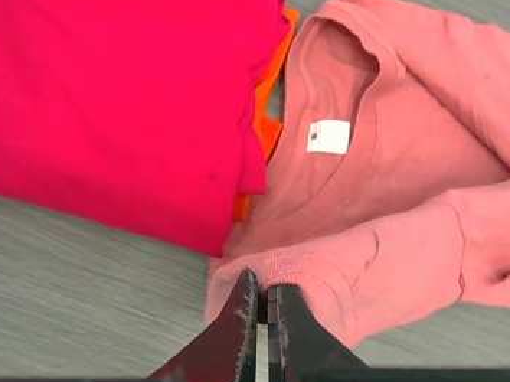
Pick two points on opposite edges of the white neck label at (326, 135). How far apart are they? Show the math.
Actual span ≈ 3.0 cm
Opposite edges: (308, 134), (347, 138)
Apparent span = √((347 − 308)² + (138 − 134)²) = 39 px
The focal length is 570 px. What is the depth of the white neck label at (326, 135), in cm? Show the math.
Depth = focal length × actual span ÷ apparent span = 570 × 3.0 ÷ 39 = 43.8 cm
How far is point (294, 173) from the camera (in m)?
0.42
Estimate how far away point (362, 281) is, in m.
0.32
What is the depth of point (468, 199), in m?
0.38
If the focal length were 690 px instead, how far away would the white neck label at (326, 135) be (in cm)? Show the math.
Depth = focal length × actual span ÷ apparent span = 690 × 3.0 ÷ 39 = 53.1 cm
